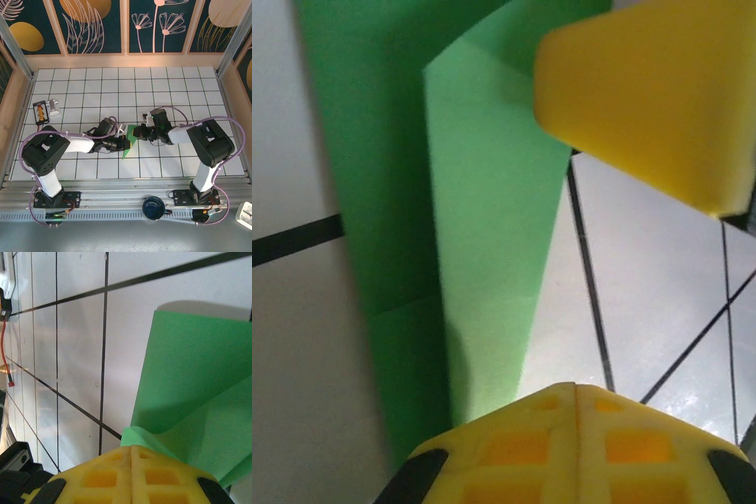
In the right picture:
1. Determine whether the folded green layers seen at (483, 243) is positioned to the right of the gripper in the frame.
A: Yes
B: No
B: No
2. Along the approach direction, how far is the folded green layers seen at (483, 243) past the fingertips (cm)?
1.6 centimetres
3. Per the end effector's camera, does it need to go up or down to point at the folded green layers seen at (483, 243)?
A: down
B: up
B: up
